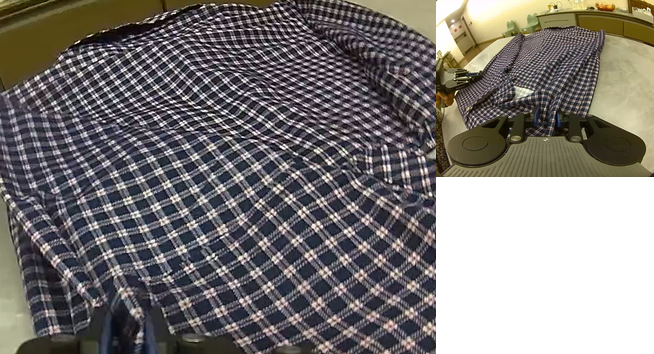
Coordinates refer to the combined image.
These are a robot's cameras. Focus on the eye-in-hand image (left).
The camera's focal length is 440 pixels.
The actual distance between the sideboard @ (65, 14) and the plaid shirt @ (241, 172) is close to 1.162 meters.
The Euclidean distance from point (71, 172) to point (313, 200) measures 0.150 meters.
The distance from point (290, 247) to point (163, 162) is 0.101 meters.
Relative to the camera, point (246, 297) sits at a depth of 0.188 meters.
From the viewpoint of this photo, the plaid shirt @ (241, 172) is 0.251 meters away.
